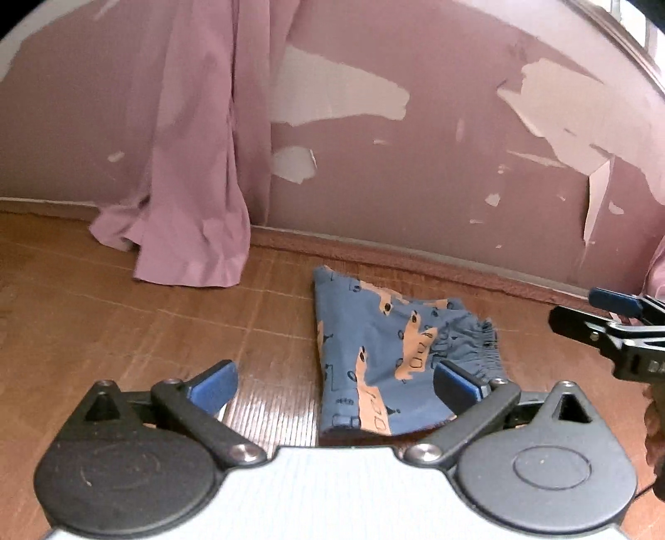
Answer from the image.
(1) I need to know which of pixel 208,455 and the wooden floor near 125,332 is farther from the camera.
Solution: wooden floor near 125,332
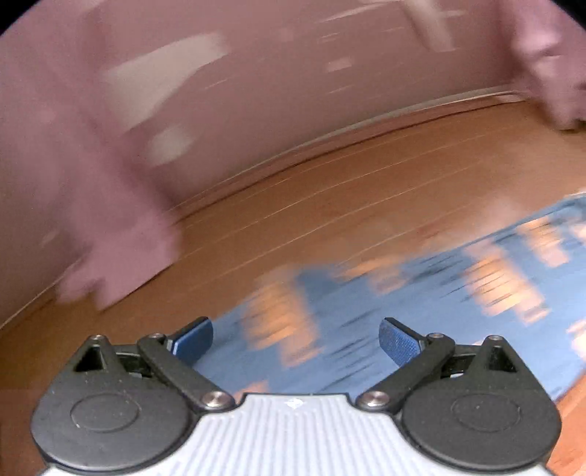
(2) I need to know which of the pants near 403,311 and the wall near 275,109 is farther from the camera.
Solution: wall
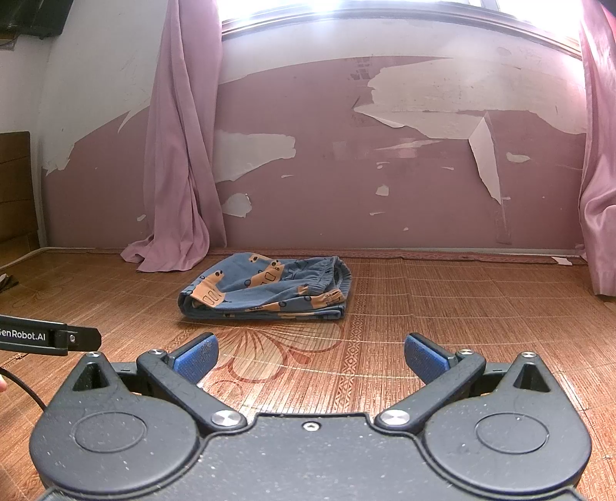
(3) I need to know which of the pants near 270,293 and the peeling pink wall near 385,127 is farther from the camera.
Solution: peeling pink wall
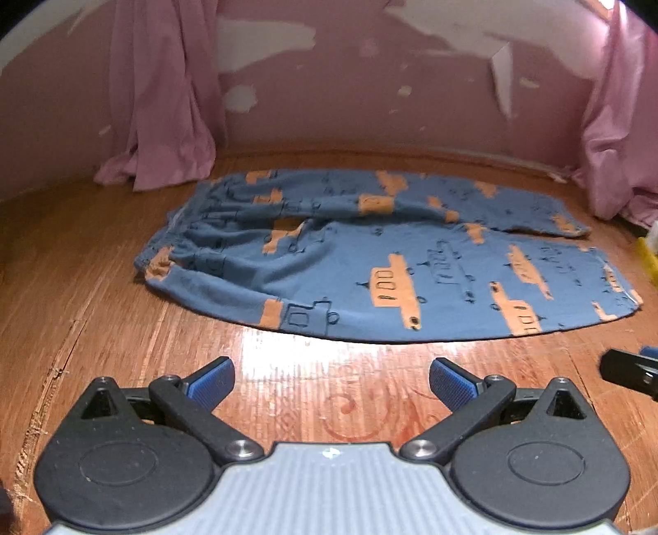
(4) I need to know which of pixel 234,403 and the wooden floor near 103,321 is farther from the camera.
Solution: wooden floor near 103,321
